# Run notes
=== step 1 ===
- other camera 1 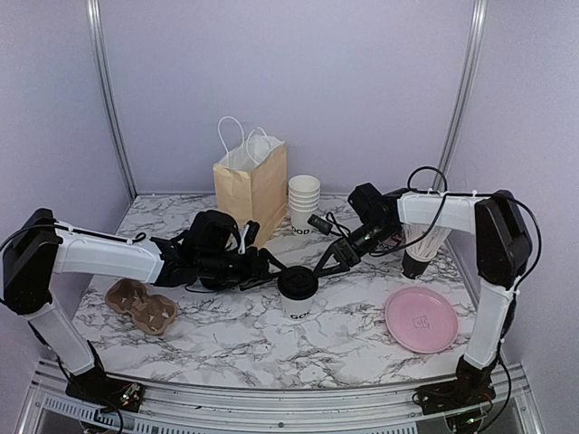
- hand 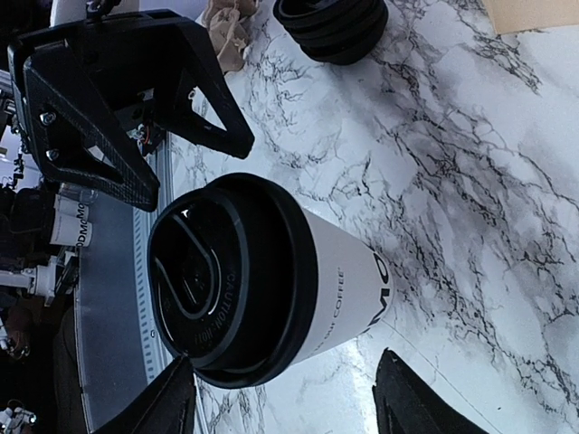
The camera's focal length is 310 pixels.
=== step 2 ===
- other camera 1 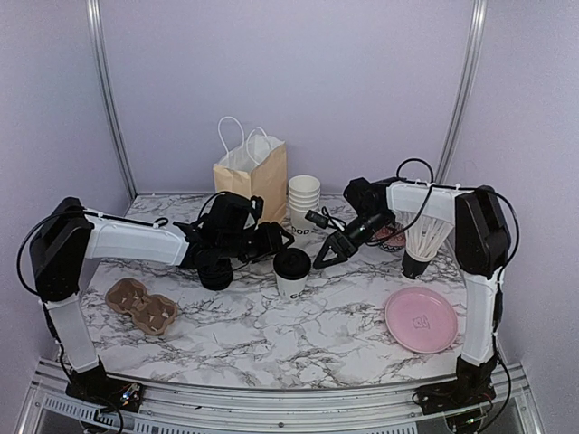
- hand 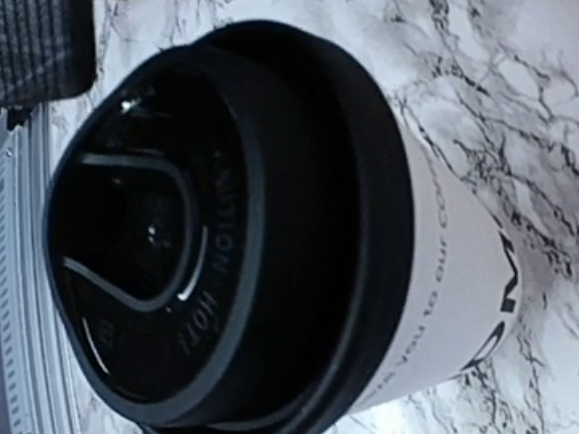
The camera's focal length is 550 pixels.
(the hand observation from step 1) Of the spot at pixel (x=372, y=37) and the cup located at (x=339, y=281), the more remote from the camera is the spot at pixel (x=372, y=37).
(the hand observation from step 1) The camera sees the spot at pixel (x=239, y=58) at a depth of 357 mm.
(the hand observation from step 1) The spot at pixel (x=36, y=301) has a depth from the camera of 877 mm.
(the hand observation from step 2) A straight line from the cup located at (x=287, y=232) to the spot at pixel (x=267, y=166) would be 10 mm long.
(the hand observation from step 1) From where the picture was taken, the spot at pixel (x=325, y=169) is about 248 mm away.
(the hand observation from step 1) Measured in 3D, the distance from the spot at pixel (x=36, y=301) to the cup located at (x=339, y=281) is 1243 mm.
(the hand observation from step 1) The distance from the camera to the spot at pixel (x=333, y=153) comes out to 246 mm.
